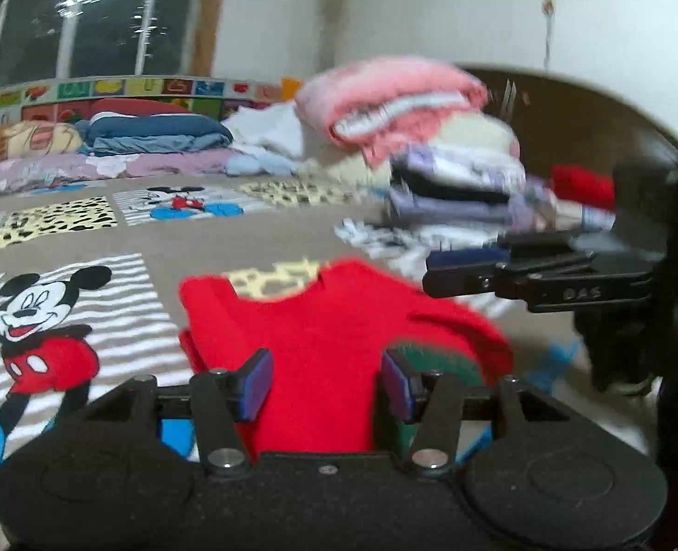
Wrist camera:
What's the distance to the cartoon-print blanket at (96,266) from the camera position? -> Somewhere near 34.2 cm.
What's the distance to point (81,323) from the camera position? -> Somewhere near 23.8 cm.
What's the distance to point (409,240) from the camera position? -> Somewhere near 57.7 cm.
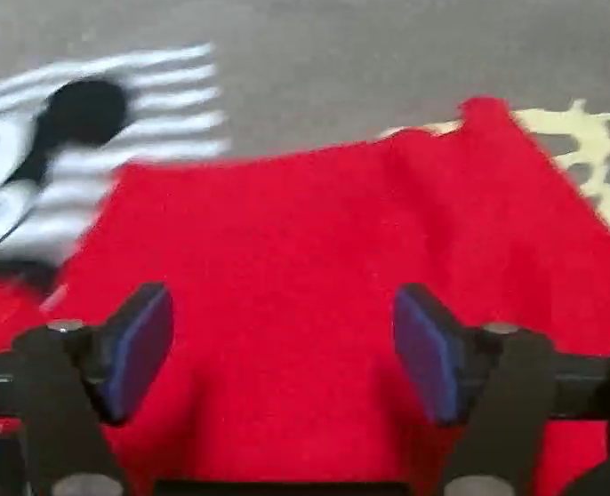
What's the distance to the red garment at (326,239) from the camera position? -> Somewhere near 26.6 cm.
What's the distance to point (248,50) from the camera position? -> Somewhere near 37.9 cm.
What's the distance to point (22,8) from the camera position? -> Somewhere near 43.2 cm.
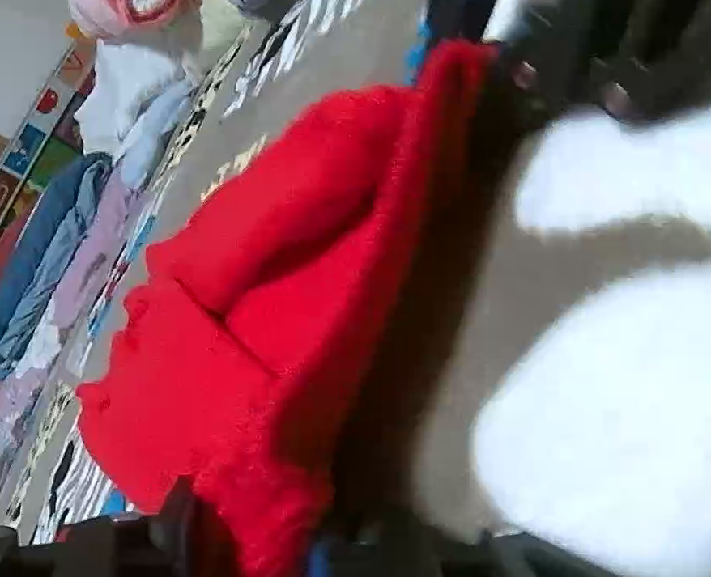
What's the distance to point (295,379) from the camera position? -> Somewhere near 11.2 cm.
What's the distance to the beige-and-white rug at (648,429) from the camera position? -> Somewhere near 8.0 cm.
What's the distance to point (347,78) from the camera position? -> Somewhere near 29.2 cm.
